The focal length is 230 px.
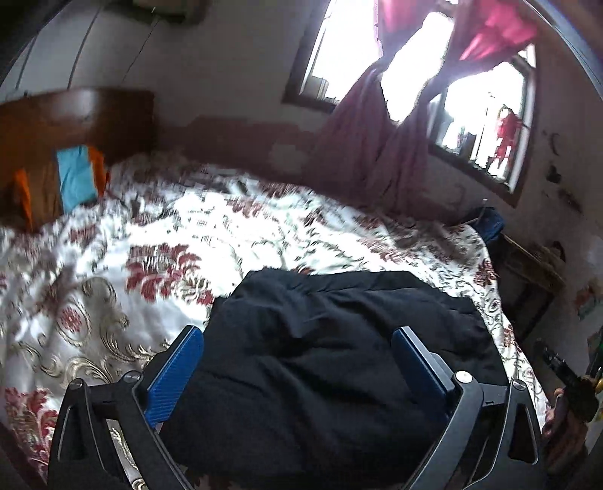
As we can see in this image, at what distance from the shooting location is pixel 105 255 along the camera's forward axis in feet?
1.071

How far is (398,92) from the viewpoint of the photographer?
0.989 meters

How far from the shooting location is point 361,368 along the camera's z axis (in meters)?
0.217

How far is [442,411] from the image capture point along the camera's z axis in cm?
5.8

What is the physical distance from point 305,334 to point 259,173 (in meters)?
1.209

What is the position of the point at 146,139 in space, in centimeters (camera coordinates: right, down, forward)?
(-95.8, -78.1, 109.3)

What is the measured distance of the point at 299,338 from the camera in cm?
24.9

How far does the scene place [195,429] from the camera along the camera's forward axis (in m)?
0.160

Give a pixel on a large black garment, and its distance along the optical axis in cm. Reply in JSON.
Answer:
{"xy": [339, 351], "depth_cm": 23.3}

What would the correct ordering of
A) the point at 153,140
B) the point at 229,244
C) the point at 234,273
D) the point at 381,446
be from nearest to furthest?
1. the point at 381,446
2. the point at 234,273
3. the point at 229,244
4. the point at 153,140

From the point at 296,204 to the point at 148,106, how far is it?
118.4 centimetres

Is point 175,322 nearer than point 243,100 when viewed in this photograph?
Yes

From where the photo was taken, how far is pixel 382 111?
39.55 inches

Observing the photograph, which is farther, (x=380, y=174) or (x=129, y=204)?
(x=380, y=174)

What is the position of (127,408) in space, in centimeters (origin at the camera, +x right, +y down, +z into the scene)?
(-5.4, 4.6, 4.8)

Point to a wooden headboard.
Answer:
(68, 117)

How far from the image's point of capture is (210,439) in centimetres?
15.8

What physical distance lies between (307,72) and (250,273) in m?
1.266

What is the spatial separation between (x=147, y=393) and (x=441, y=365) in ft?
0.362
